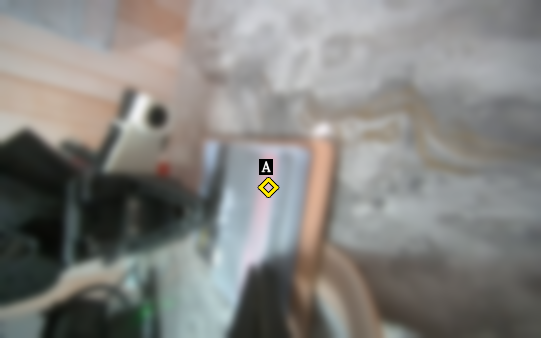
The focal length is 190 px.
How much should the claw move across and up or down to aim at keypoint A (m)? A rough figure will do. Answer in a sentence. Lining up the fingers on keypoint A means moving them 0.01 m to the right and 0.03 m up.
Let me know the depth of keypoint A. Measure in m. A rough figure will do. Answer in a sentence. Keypoint A is at a depth of 0.10 m.
